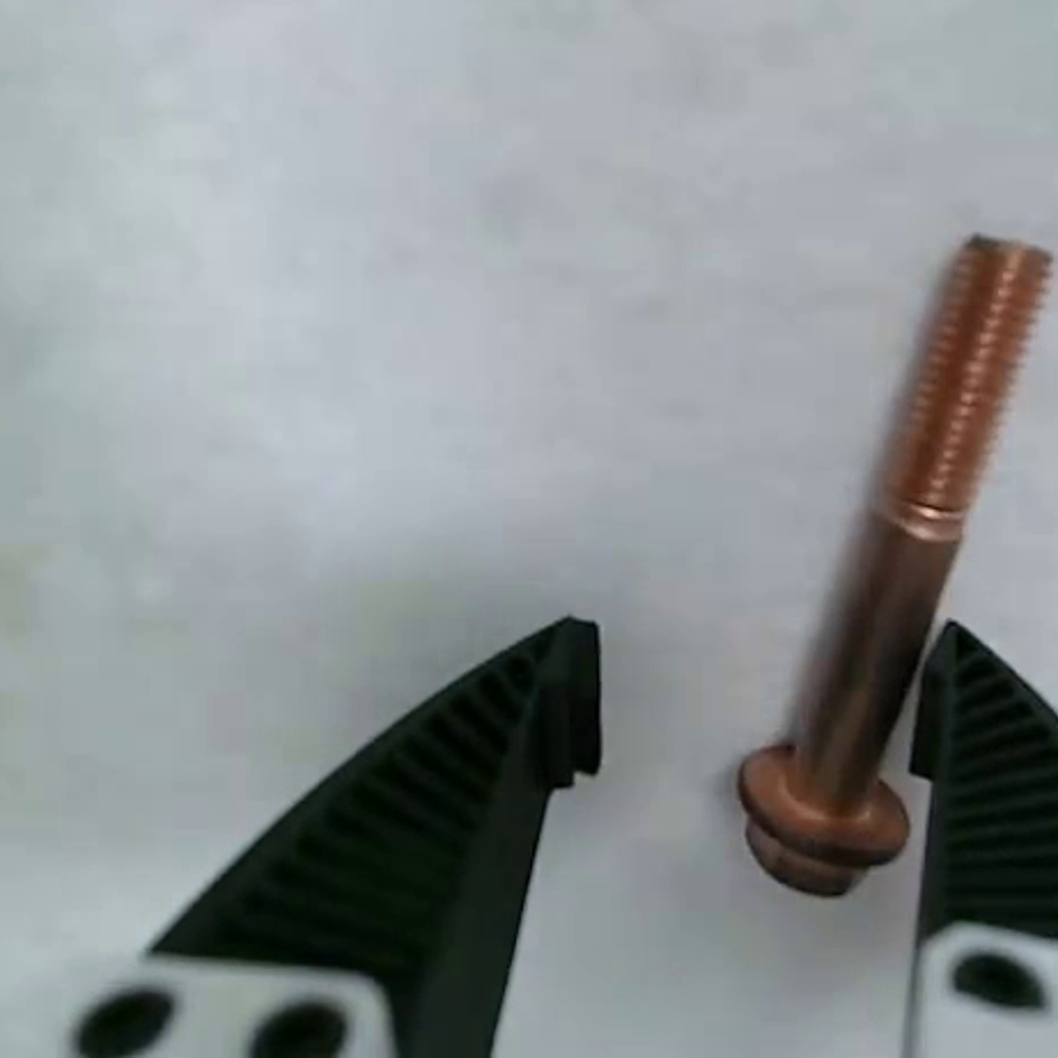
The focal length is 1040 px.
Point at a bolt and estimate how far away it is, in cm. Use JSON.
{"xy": [891, 579], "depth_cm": 12.5}
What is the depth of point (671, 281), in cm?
11.5
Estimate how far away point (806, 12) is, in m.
0.103
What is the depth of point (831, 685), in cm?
13.3
